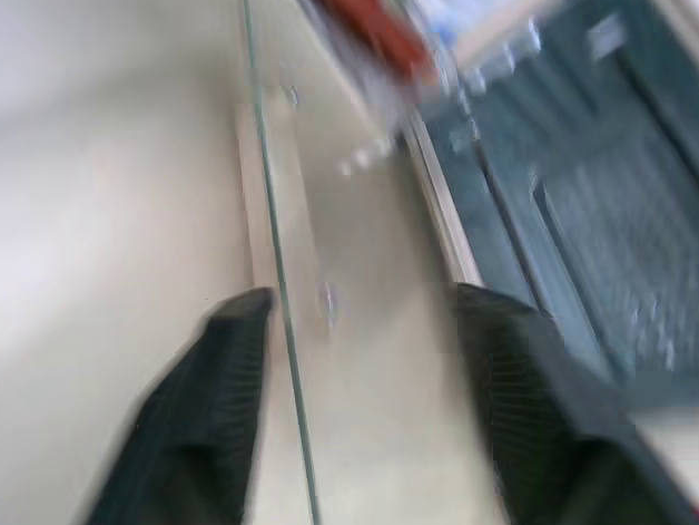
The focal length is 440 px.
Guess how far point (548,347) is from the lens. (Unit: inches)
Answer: About 2.7 inches
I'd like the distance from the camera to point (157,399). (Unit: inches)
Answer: About 2.5 inches
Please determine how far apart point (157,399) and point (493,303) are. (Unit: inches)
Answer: About 2.3 inches
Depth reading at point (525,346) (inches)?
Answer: About 2.7 inches
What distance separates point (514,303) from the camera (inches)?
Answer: About 3.1 inches
